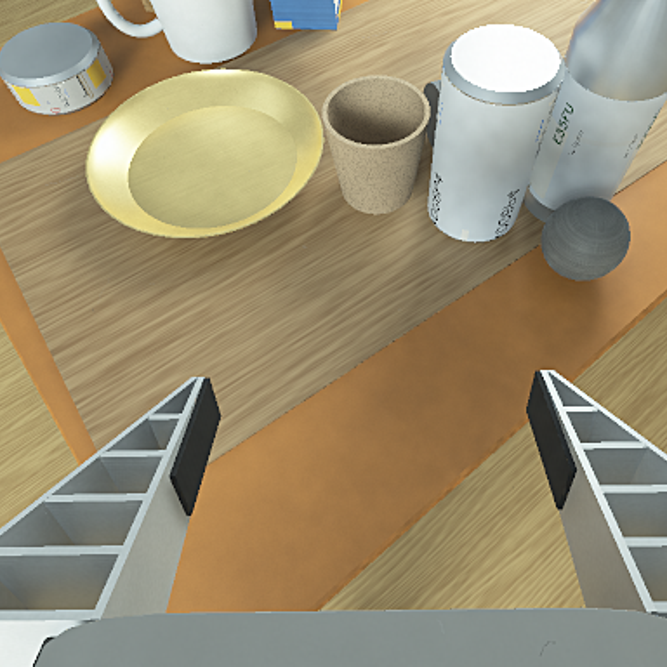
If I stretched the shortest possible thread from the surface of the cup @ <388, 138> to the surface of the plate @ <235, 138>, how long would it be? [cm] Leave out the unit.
1.2
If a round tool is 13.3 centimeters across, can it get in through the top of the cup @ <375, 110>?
nope
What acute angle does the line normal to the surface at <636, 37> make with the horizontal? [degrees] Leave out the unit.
27
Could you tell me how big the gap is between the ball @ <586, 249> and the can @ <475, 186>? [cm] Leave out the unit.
2.2
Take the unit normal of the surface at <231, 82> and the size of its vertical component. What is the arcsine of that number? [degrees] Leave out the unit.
48
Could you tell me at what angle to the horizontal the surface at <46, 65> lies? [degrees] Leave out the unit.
0
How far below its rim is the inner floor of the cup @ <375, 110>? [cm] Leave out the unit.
6.6
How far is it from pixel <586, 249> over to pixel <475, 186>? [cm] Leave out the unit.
7.8
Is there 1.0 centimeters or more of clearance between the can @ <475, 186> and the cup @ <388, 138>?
nope
